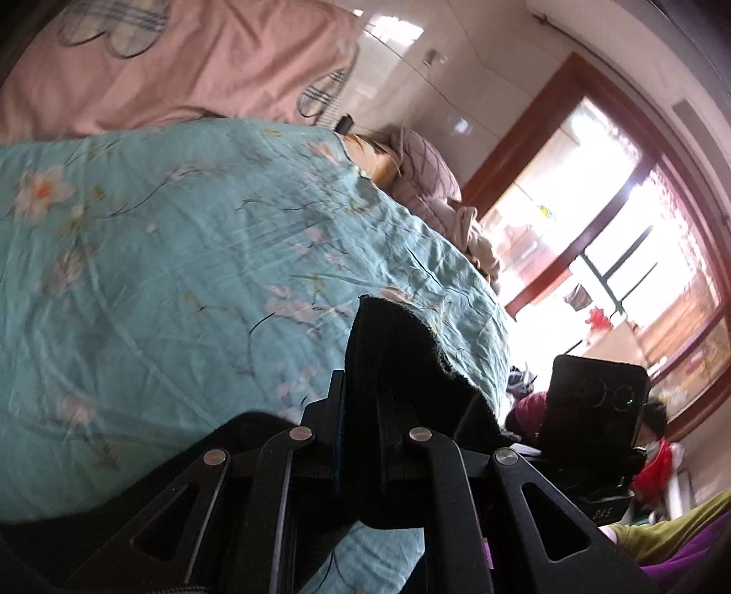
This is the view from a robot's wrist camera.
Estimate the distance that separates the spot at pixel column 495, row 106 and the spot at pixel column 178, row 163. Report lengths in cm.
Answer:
174.4
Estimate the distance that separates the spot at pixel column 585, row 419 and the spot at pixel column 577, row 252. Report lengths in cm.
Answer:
205.3
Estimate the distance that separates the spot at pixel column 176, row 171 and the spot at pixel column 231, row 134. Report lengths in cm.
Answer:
17.5
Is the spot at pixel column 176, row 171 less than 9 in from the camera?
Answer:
No
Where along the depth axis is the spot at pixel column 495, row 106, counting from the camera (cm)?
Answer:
122.9
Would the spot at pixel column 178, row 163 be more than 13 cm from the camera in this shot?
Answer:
Yes
